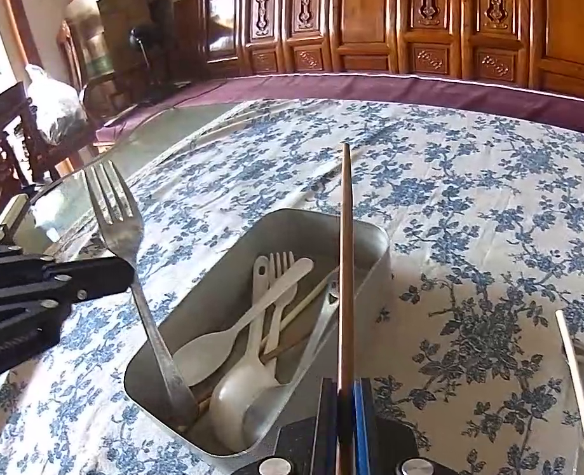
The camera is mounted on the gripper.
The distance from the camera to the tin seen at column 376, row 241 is 0.303 metres.
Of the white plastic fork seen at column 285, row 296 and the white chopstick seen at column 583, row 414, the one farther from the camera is the white plastic fork.
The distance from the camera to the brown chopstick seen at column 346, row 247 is 0.159 metres.
